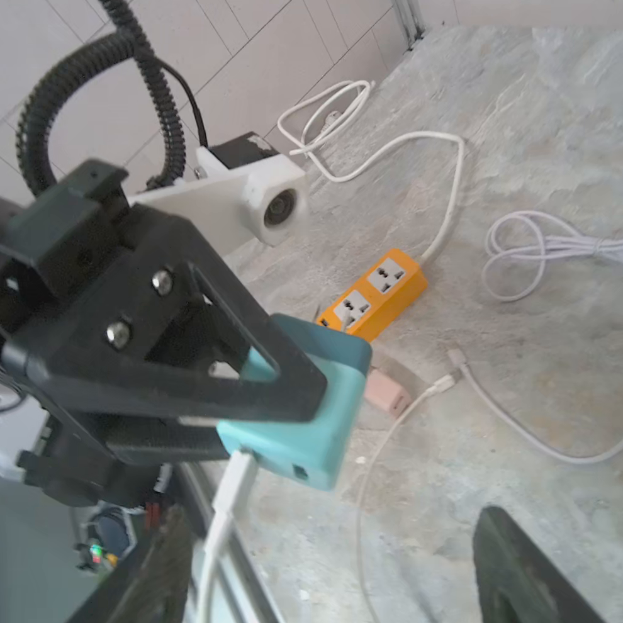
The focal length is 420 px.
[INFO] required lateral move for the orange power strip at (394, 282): right
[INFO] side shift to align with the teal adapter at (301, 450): left by 9 millimeters
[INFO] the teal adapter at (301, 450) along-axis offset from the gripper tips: 28 millimeters
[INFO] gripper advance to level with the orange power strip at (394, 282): 337 millimeters
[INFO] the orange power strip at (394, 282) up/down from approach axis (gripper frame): down by 112 millimeters
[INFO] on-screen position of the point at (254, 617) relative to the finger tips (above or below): below
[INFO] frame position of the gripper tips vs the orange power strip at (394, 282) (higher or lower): lower
